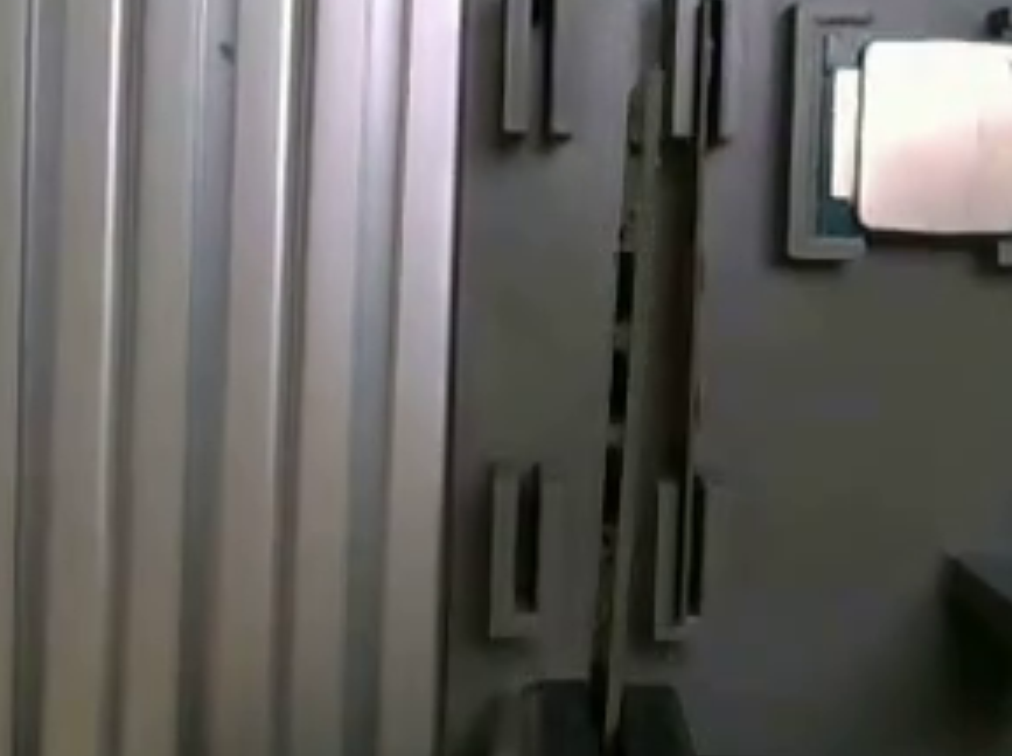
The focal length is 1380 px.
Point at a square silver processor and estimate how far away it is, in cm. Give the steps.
Pixel: (950, 159)
Edges: (943, 40), (943, 236)
Span in pixels = 236 - 40 = 196 px
Physical span ~ 4.3 cm
Distance from the camera = focal length * physical span / span in pixels = 1380 * 4.3 / 196 = 30.3 cm
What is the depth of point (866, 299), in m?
0.319
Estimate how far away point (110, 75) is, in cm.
32.0
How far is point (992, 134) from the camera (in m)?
0.304
